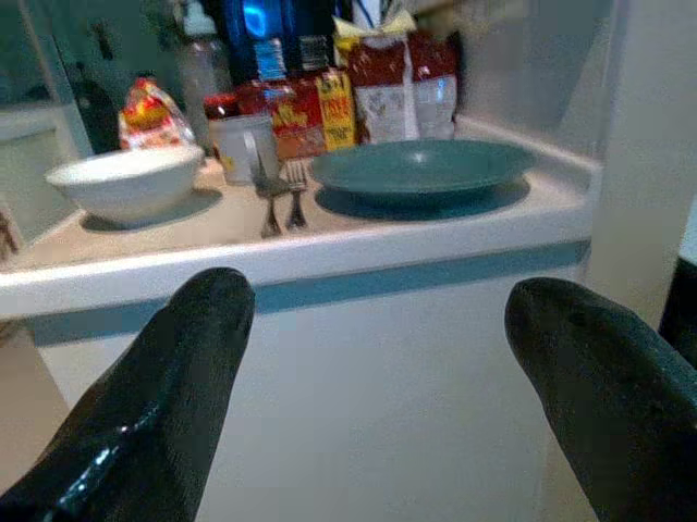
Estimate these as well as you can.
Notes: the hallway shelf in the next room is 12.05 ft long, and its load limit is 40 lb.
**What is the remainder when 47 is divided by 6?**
The remainder is 5, since 6 times 7 is 42.

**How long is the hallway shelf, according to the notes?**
The notes say the hallway shelf is 12.05 ft long.

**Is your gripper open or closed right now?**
Open, with fingers wide apart

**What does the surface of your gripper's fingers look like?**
Dark, smooth and shiny

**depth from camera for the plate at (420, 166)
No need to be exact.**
541mm

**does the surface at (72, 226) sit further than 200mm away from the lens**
yes

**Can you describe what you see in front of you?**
I'm facing a light countertop with a white bowl on the left, a teal plate on the right, and a mug and some cutlery between them. Behind these are several food packages and a bottle. My two dark gripper fingers reach in from the lower corners, in front of the pale cabinet below the counter.

